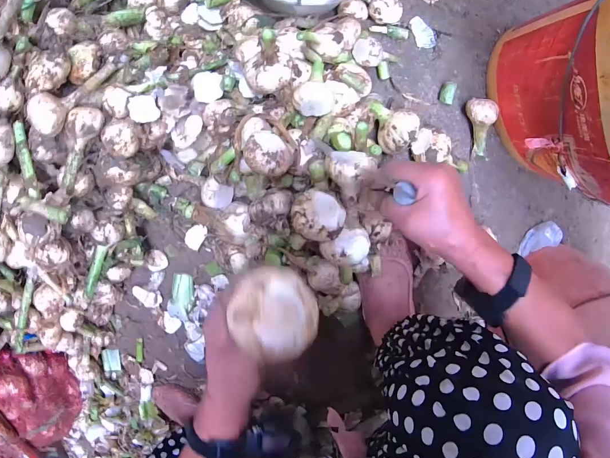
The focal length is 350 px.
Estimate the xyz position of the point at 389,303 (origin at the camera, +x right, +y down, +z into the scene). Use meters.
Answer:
(0.129, 0.111, 0.511)

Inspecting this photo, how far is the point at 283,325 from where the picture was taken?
0.224 meters

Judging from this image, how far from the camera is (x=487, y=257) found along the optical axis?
0.954 ft

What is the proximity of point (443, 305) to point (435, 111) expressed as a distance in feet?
1.096

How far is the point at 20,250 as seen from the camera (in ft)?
1.097

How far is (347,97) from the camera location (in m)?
0.420

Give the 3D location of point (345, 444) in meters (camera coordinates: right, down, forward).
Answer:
(0.058, 0.265, 0.374)

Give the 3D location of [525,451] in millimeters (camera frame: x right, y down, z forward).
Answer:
(137, 127, 145)

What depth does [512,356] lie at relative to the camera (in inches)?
9.14

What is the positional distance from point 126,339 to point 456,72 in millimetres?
793

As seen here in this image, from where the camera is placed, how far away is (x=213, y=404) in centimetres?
26.9

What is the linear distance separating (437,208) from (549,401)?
0.601ft

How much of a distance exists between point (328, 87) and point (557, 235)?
0.475 m

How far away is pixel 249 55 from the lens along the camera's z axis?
1.262 ft

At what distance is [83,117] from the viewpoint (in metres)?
0.319

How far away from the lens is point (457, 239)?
294mm

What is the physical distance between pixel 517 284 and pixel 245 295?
244mm
